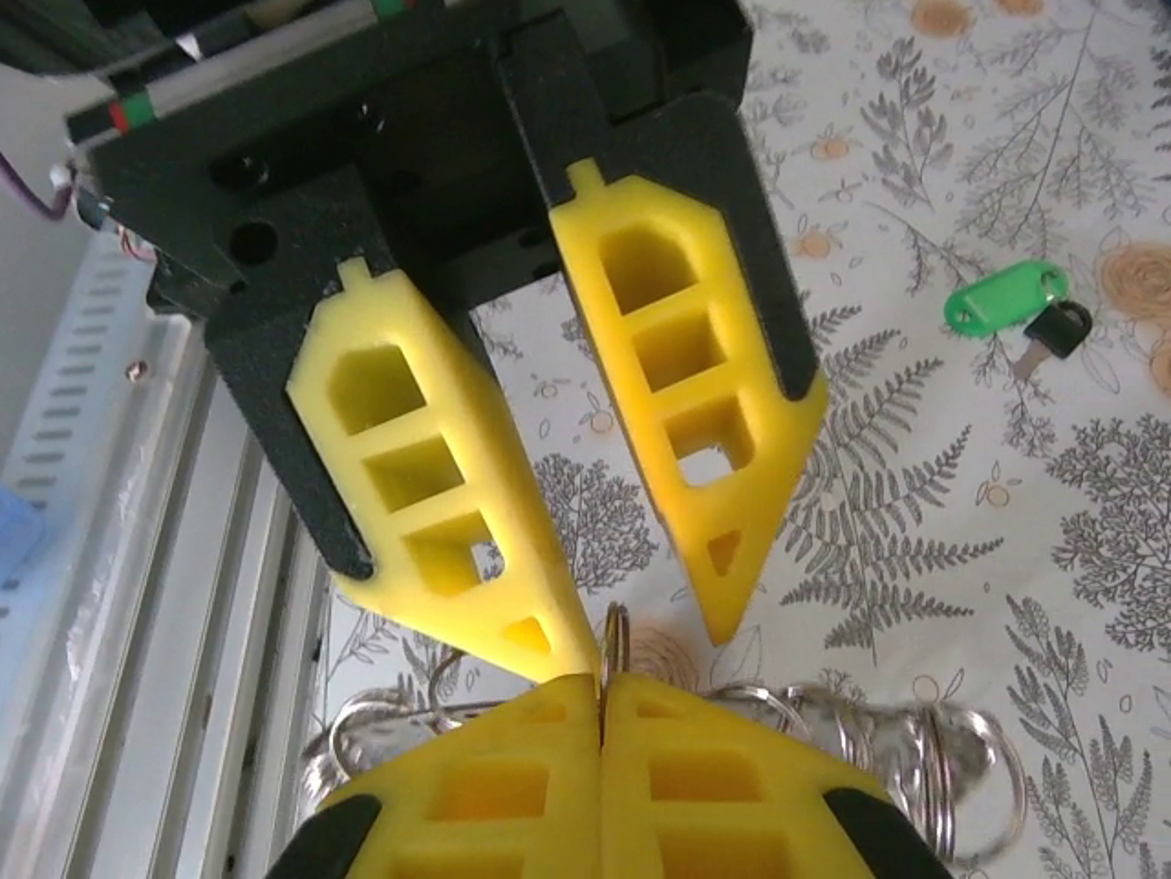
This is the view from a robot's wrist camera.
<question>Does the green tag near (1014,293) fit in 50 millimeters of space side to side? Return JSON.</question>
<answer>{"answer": true}</answer>
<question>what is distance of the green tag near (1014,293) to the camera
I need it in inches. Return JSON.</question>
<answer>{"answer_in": 10.8}</answer>
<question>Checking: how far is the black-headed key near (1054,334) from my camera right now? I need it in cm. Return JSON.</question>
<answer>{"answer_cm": 26.9}</answer>
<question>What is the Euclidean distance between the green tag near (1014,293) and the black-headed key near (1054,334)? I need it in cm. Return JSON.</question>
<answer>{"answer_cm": 2.1}</answer>
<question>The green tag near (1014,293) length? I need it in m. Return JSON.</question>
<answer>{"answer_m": 0.050}</answer>
